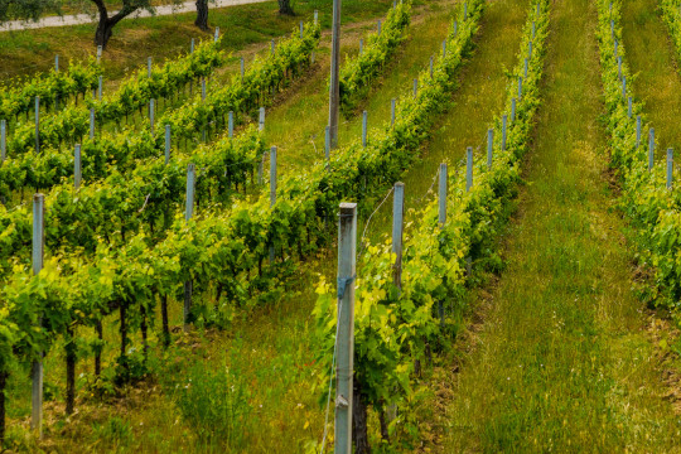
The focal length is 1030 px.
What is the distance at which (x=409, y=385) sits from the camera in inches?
342

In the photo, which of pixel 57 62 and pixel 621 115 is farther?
pixel 57 62

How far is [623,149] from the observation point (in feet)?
67.2

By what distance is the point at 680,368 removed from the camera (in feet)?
37.0

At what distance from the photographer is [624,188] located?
18830 mm

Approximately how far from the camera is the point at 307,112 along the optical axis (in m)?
29.9

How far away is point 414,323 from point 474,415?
1.74 meters

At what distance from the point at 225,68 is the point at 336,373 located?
2939cm

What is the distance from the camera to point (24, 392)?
986 cm

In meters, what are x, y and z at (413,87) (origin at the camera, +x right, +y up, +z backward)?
(2.23, 4.27, -31.43)

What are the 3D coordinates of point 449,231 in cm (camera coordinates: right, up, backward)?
(134, -5, -1262)

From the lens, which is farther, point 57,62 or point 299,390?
point 57,62

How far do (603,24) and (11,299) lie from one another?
30379 millimetres

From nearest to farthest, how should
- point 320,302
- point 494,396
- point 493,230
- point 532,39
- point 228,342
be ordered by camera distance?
point 320,302 < point 494,396 < point 228,342 < point 493,230 < point 532,39

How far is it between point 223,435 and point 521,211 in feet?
36.2

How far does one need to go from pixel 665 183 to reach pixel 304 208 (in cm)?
582

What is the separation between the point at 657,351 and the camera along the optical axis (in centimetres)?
1190

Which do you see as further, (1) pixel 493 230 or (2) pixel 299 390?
(1) pixel 493 230

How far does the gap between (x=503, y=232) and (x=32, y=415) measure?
9.67 metres

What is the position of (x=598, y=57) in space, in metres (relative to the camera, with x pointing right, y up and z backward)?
(8.72, 5.72, -34.05)

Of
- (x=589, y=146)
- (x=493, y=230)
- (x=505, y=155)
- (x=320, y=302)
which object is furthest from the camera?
(x=589, y=146)

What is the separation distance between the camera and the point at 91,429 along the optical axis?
31.6ft

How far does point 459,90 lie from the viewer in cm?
3078
